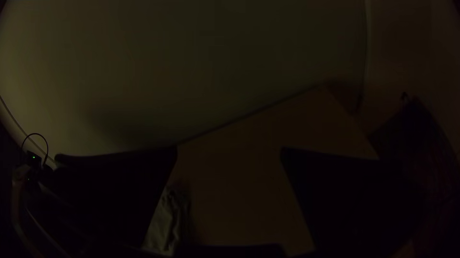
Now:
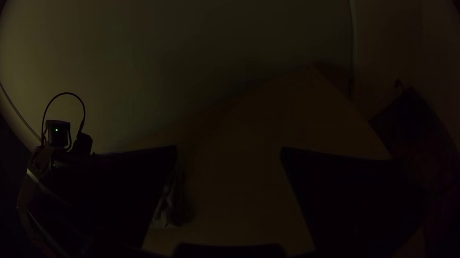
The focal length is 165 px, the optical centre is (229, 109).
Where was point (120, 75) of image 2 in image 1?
[117, 97]
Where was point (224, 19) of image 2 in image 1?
[233, 38]
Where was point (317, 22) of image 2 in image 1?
[333, 40]
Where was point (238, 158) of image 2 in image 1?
[246, 194]
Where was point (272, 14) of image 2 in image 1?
[287, 32]
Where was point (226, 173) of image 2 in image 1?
[234, 209]
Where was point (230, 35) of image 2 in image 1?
[239, 56]
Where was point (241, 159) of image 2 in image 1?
[250, 196]
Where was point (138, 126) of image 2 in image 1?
[139, 146]
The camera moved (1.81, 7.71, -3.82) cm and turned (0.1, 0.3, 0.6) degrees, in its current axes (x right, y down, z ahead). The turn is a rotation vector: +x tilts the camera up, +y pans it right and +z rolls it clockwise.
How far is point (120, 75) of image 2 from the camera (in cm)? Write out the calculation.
Match in image 1: (117, 97)
Lens distortion: too large to triangulate
Depth ~ 44.0 cm
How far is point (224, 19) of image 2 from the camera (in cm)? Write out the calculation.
Match in image 1: (233, 38)
Lens distortion: too large to triangulate
Depth ~ 39.5 cm
